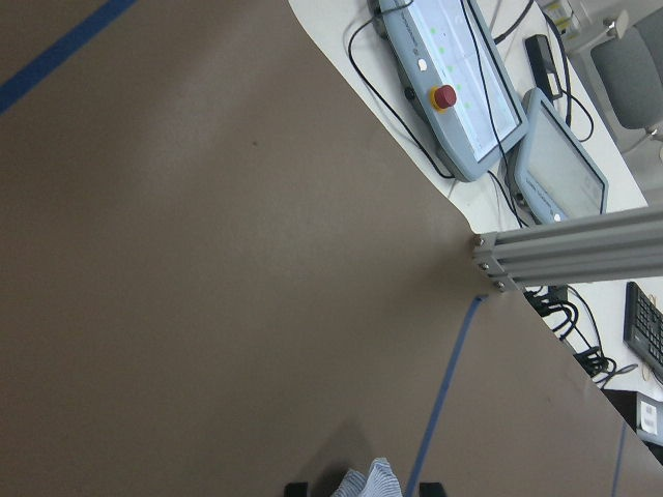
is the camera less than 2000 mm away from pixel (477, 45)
yep

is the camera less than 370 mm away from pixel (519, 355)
nope

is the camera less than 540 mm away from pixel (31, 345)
yep

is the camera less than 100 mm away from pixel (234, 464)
nope

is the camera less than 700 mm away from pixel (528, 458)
yep

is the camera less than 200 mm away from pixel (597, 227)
nope

